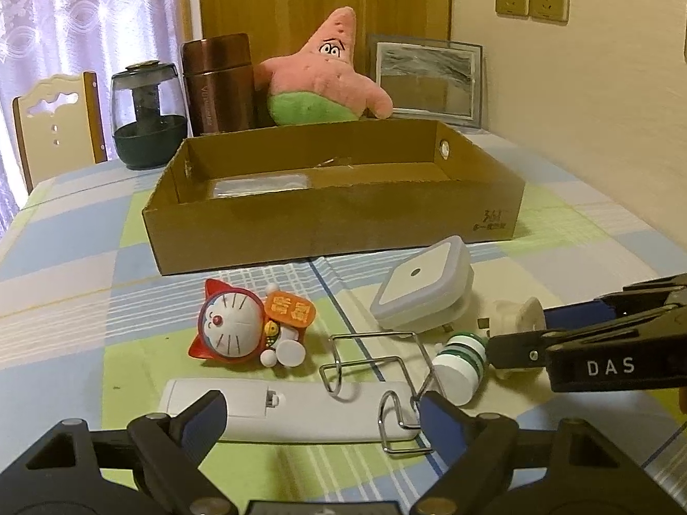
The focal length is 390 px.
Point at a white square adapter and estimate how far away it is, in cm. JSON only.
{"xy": [418, 290], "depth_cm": 22.2}
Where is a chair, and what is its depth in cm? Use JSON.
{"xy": [58, 119], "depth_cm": 91.6}
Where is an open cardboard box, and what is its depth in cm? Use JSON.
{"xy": [335, 217], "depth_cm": 30.4}
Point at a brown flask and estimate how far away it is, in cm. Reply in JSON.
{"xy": [218, 83], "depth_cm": 49.3}
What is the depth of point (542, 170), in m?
0.505
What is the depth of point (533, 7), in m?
0.423
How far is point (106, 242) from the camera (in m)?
0.363
